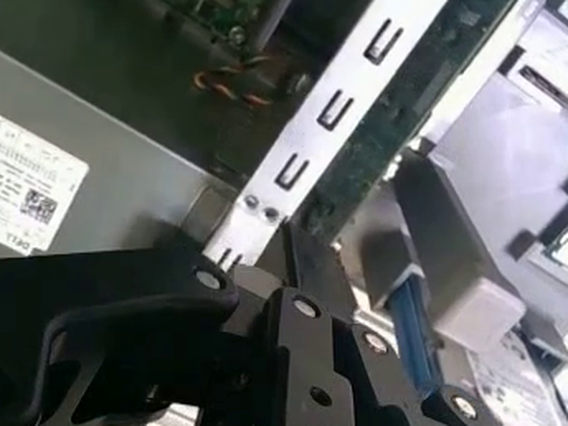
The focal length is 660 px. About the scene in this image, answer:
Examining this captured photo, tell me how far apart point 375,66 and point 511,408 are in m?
0.207

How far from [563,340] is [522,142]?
0.153 meters

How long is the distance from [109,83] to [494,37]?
0.503 feet

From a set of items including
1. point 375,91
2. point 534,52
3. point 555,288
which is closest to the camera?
point 375,91

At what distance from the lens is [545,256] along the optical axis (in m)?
0.384

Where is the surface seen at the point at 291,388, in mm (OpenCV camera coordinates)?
(1, 24, 88)

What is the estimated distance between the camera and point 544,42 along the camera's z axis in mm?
340

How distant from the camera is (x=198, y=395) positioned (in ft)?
0.361

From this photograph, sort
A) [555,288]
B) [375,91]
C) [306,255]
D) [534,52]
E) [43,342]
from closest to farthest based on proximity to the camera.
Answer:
[43,342] < [306,255] < [375,91] < [534,52] < [555,288]

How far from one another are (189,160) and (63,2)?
0.337 ft

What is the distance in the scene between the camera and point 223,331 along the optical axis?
107 millimetres

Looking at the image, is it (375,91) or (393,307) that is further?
(393,307)

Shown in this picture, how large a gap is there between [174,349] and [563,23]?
303mm

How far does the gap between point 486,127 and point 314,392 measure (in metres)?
0.298

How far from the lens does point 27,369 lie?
2.87 inches

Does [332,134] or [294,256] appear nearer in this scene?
[294,256]

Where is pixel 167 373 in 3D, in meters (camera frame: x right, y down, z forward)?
(-0.019, 0.027, 0.106)

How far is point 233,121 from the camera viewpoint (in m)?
0.258

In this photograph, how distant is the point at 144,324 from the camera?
0.096 meters

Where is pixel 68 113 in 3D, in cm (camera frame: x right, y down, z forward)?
(-6.6, -3.0, 20.3)

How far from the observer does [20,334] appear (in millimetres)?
78

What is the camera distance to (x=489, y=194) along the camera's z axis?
0.377 m
